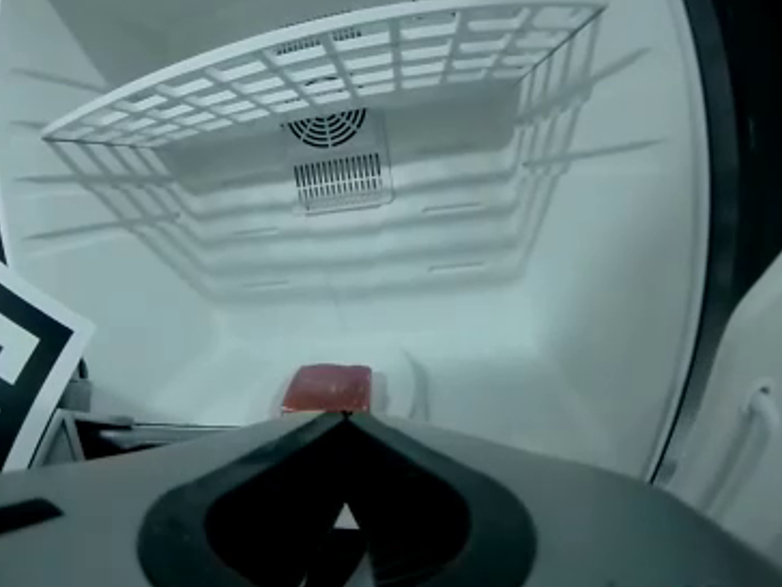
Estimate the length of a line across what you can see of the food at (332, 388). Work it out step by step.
Actual span ≈ 6.4 cm
Edge pixels: (286, 388), (370, 388)
Apparent span = 370 - 286 = 84 px
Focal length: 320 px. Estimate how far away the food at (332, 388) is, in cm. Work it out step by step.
Distance from the camera = focal length * actual span / apparent span = 320 * 6.4 / 84 = 24.4 cm
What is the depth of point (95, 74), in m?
0.22
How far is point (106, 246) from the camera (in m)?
0.23
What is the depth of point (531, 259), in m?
0.27
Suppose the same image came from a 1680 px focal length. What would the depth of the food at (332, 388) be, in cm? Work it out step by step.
Distance from the camera = focal length * actual span / apparent span = 1680 * 6.4 / 84 = 128.0 cm
